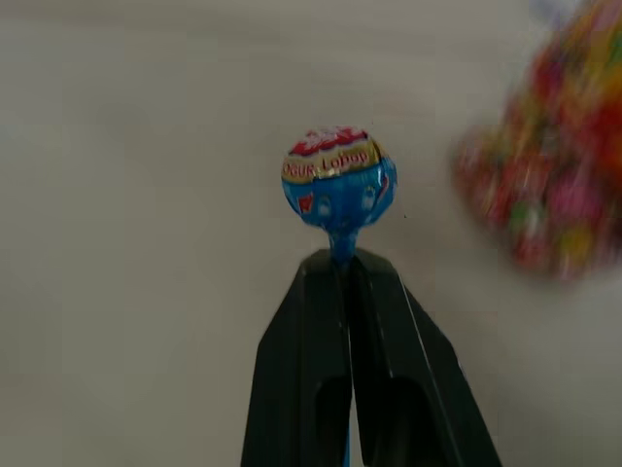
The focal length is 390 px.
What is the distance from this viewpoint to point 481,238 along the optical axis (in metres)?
0.242

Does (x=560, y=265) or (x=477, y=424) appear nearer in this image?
(x=477, y=424)

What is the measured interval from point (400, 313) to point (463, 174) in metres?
0.200

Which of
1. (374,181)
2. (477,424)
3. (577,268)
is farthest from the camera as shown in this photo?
(577,268)

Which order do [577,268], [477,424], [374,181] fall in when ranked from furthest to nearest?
[577,268] > [374,181] > [477,424]

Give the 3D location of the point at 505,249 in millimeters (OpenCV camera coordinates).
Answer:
(123, 8, 241)

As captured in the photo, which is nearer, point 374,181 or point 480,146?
point 374,181

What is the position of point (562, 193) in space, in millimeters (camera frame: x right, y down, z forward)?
(137, -24, 207)

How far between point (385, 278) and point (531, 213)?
18.1cm

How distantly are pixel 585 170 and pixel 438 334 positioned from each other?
184 millimetres

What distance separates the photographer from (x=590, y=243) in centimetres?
21.1

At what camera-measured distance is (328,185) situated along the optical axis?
3.29 inches

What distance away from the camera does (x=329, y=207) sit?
84 millimetres

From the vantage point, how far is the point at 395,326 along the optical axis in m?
0.067

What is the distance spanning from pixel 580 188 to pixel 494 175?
0.146ft

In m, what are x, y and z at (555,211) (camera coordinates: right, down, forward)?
(0.136, -0.014, 0.212)

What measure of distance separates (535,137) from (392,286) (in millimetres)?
183

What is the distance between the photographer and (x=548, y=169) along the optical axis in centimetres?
20.9

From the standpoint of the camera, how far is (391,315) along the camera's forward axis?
0.069m

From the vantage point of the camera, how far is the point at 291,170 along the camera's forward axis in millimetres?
90

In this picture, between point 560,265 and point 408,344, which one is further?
point 560,265

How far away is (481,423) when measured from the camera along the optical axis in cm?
5.7
